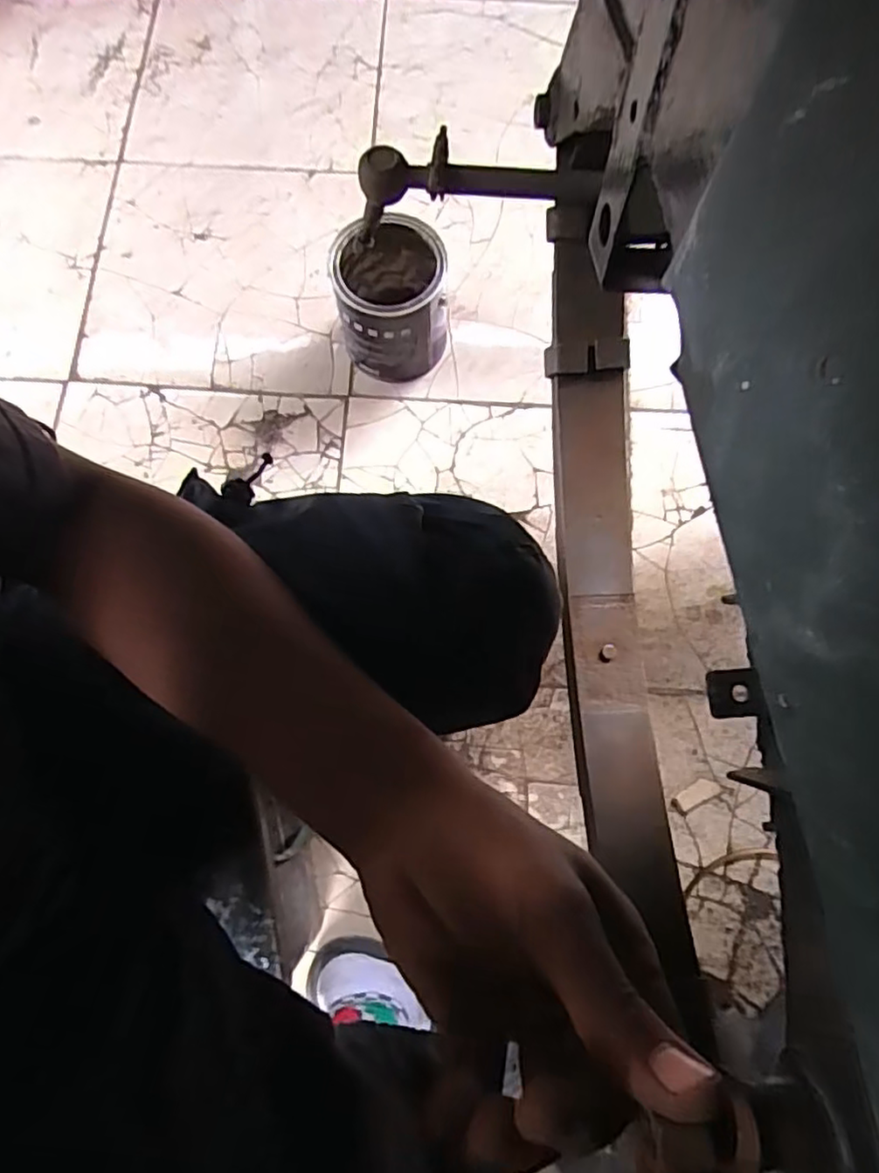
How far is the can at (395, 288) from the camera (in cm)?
85.0
